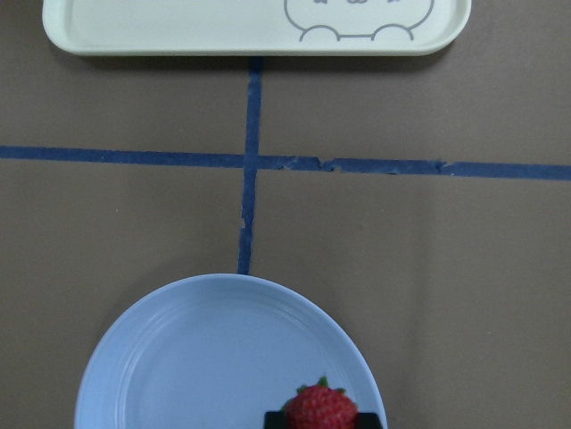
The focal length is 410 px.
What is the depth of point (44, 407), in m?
0.30
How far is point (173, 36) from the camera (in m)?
0.31
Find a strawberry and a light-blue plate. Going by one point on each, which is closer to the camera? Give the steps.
Strawberry: at (319, 407), depth ≈ 15.2 cm
Light-blue plate: at (212, 350), depth ≈ 28.5 cm
Compare the depths: 15.2 < 28.5
Closer to the camera: strawberry
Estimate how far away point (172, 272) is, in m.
0.30
